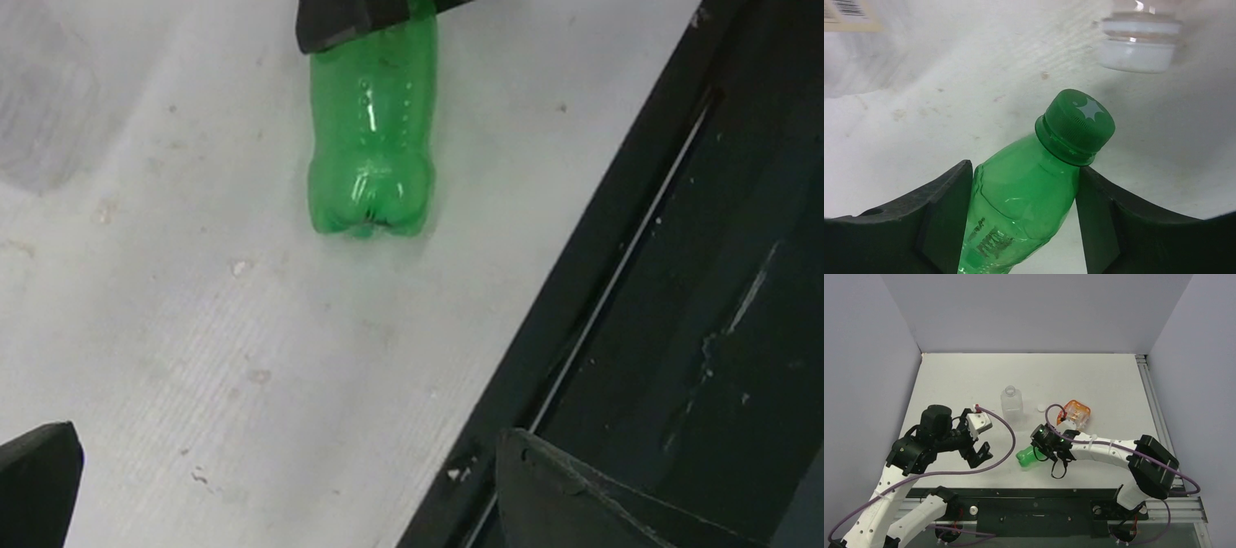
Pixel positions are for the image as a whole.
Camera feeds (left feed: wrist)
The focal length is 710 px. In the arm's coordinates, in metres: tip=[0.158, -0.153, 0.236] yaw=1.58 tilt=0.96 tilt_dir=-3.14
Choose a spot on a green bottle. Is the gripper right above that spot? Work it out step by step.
Green bottle: pixel (369, 126)
Where the gripper would land: (304, 427)
Error right in the picture ~ 0.031 m
Error up in the picture ~ 0.141 m
Picture right, in the arm's axes = (cos(yaw), sin(yaw)) = (cos(1.58), sin(1.58)) = (-0.009, 1.000)
Picture up, in the arm's axes = (-sin(yaw), cos(yaw)) = (-1.000, -0.009)
Move = error right * picture right + error up * picture up = 0.031 * (-0.009, 1.000) + 0.141 * (-1.000, -0.009) = (-0.141, 0.030) m
New position = tip + move = (0.158, -0.153) + (-0.141, 0.030) = (0.017, -0.123) m
Length of the move = sqrt((-0.141)**2 + 0.030**2) = 0.144 m
Lined up (within 0.02 m)? 0.144 >= 0.02, so no
